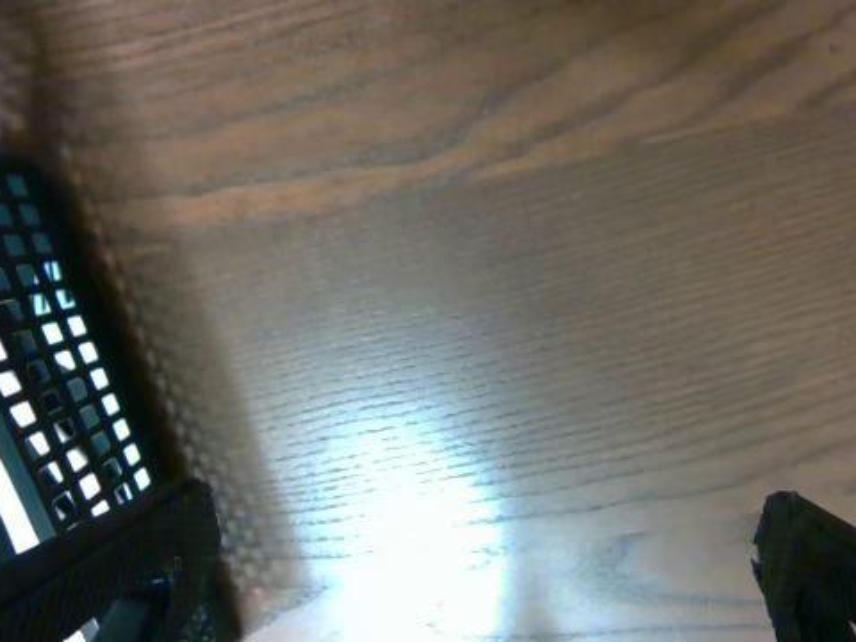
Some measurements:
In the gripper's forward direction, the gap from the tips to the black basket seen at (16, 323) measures 120 mm.
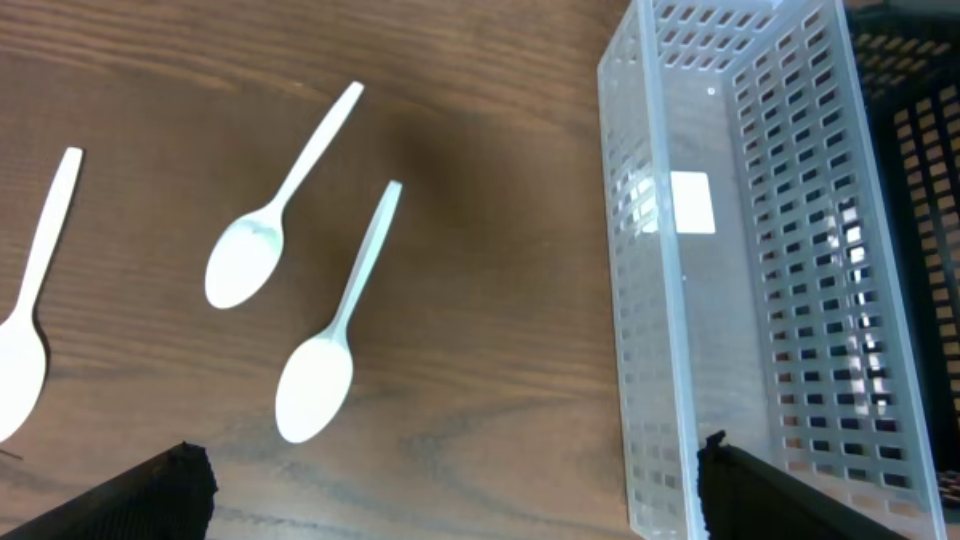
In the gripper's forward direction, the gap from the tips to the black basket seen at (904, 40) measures 311 mm.
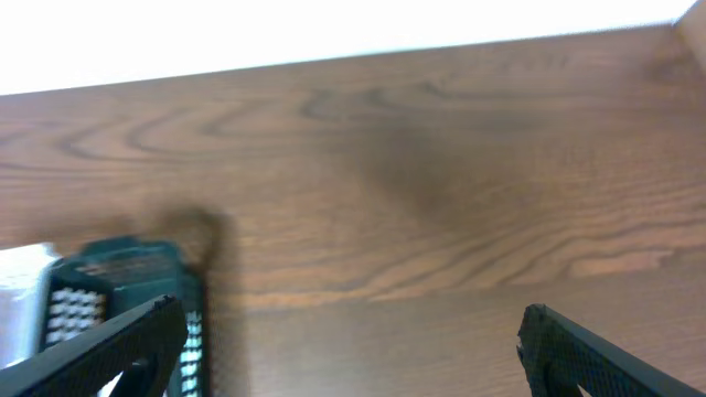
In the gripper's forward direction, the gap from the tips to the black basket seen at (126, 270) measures 228 mm.
